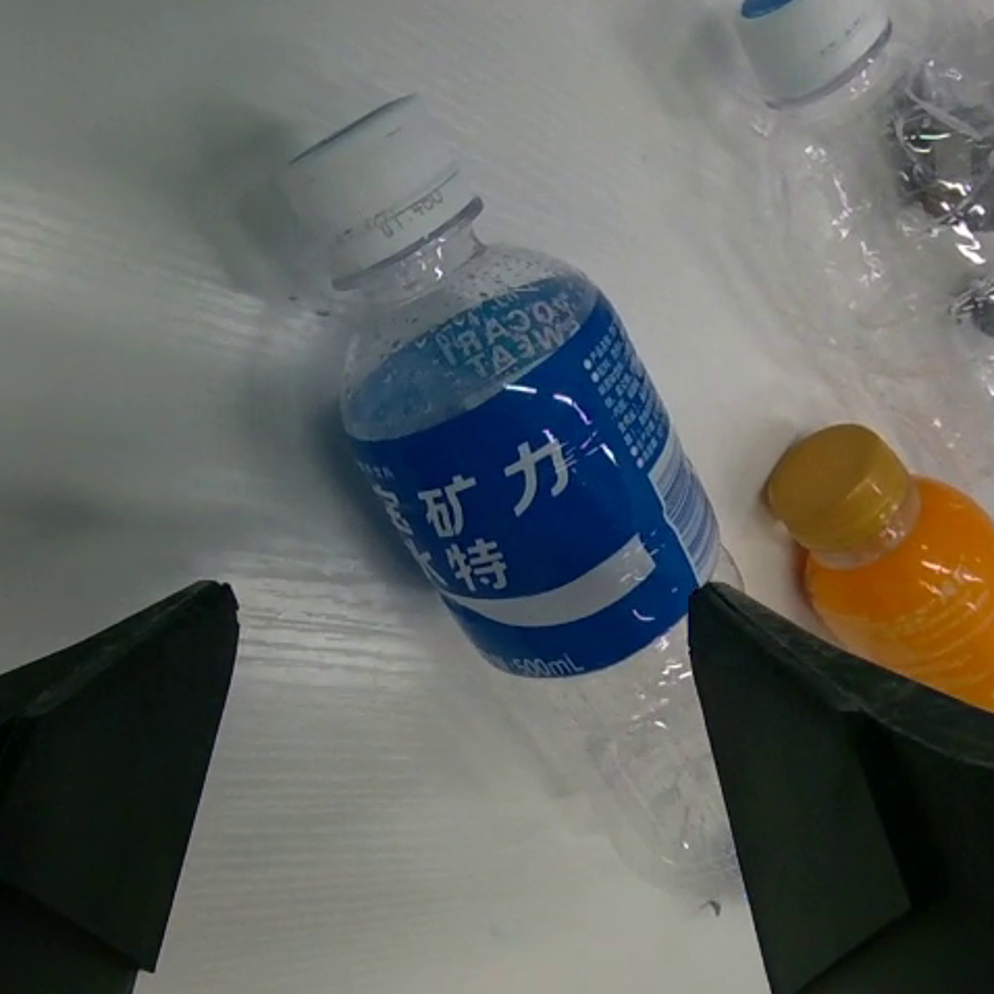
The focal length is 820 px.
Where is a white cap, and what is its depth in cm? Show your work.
Position in the image: (379, 186)
Edges: (312, 225), (449, 145)
Size in the image = √((449 − 312)² + (225 − 145)²) = 159 px
Physical size ≈ 2.9 cm
Depth = focal length × physical size / size in the image = 820 × 2.9 / 159 = 15.0 cm
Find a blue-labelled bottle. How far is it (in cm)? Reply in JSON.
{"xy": [518, 452], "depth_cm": 14.4}
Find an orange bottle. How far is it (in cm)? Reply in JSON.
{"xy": [916, 581], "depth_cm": 25.1}
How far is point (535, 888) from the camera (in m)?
0.252
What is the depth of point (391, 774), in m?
0.214
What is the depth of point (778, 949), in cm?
10.8
